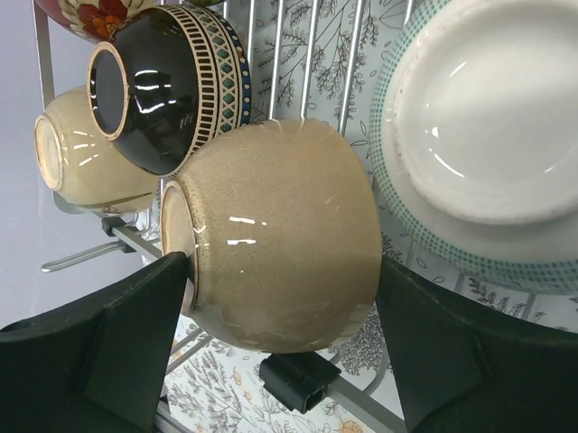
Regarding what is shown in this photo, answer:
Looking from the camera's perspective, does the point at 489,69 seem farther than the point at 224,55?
No

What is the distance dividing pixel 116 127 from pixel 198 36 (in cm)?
6.8

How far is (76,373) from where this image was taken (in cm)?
7.1

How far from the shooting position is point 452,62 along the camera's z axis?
3.17 inches

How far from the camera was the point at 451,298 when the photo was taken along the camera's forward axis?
96mm

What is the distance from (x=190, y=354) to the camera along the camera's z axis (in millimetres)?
395

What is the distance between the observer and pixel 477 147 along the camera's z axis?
3.14 inches

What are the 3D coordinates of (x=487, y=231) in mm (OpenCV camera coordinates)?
(52, 3, 89)

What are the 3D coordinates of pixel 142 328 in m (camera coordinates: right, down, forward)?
(-0.041, 0.032, 0.103)

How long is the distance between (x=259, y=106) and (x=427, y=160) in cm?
19.3

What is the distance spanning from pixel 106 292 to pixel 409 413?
0.10 m

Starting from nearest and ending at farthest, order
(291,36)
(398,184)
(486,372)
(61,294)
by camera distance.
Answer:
(486,372), (398,184), (291,36), (61,294)

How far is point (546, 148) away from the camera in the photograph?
2.81 inches

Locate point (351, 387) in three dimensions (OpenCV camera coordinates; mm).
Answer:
(33, 80, 167)

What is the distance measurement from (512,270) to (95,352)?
0.345 ft

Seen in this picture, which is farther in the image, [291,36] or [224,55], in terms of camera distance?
[291,36]

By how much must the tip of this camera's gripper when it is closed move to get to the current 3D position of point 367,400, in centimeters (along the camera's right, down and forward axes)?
(4.0, 6.5, 1.1)

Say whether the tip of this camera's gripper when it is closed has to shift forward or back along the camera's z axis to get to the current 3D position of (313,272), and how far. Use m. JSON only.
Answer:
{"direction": "back", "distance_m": 0.020}

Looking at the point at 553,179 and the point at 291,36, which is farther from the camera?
the point at 291,36

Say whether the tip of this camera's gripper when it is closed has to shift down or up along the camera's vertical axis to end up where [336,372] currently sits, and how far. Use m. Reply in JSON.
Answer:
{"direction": "down", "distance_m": 0.056}

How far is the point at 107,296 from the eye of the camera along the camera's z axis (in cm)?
9.5

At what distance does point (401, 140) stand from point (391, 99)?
22mm

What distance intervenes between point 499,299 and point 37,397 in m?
0.19

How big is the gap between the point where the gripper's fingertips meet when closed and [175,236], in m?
0.04

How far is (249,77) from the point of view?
0.658 feet

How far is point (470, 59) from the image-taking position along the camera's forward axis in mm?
78

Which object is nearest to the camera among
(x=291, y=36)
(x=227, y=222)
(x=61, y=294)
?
(x=227, y=222)
